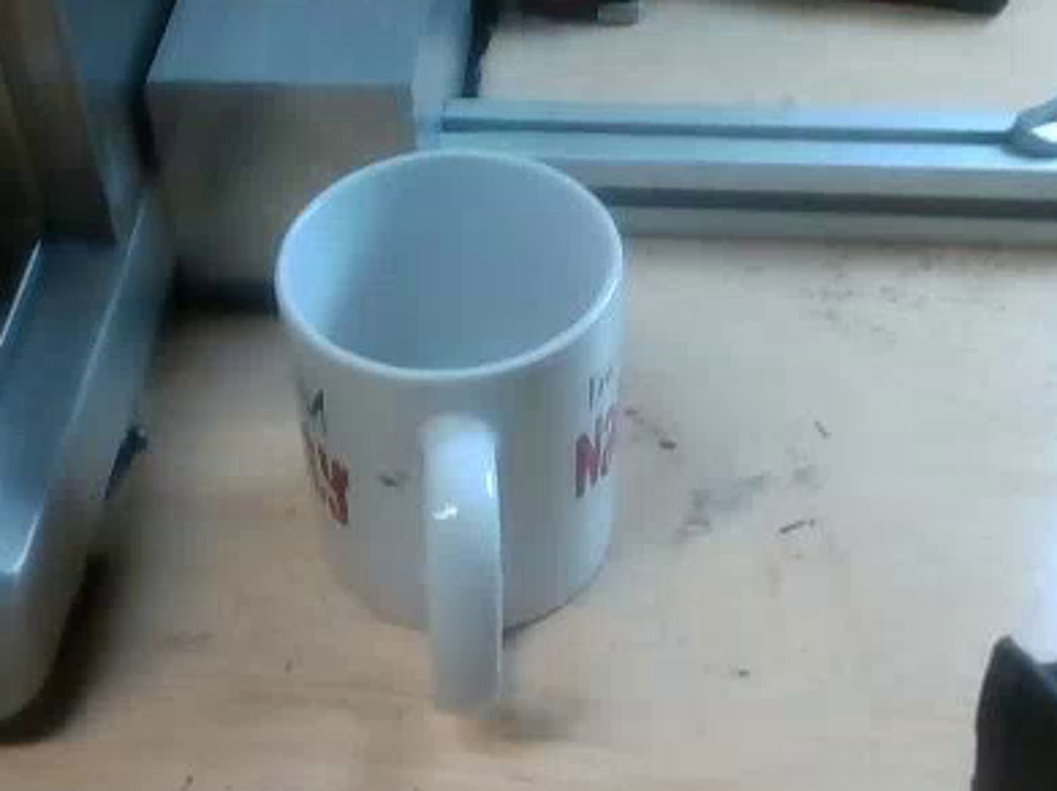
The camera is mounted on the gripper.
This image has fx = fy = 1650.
The mug, length end to end (m)? No need to be exact.
=> 0.14 m.
open gripper how much for the mug (m)? No need to be exact.
=> 0.08 m.
